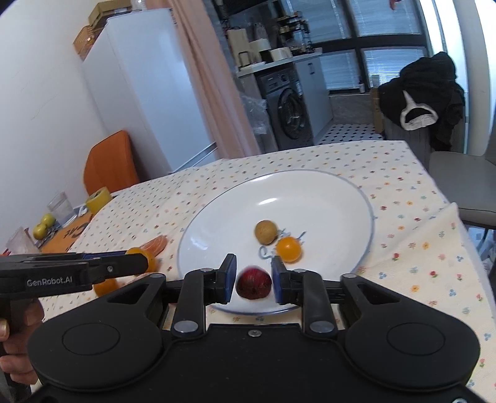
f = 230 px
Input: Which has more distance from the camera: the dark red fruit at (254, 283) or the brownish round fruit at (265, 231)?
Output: the brownish round fruit
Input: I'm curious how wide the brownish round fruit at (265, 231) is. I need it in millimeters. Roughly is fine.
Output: 25 millimetres
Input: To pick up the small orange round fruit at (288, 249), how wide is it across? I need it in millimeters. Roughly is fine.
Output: 25 millimetres
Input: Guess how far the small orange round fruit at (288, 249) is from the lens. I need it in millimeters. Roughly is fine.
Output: 217 millimetres
